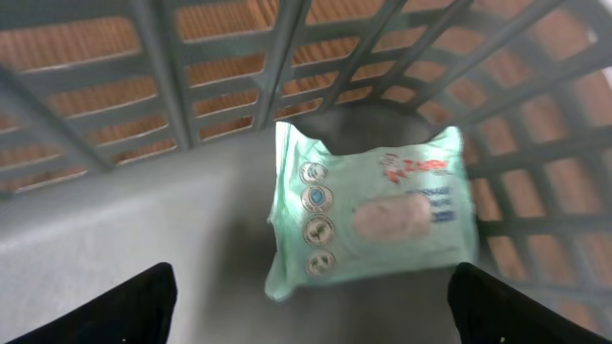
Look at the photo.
(1) How much space is there between your fingertips and the pale green wipes pack at pixel (373, 213)? Report lengths in mm. Format: JSON
Solution: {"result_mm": 61}
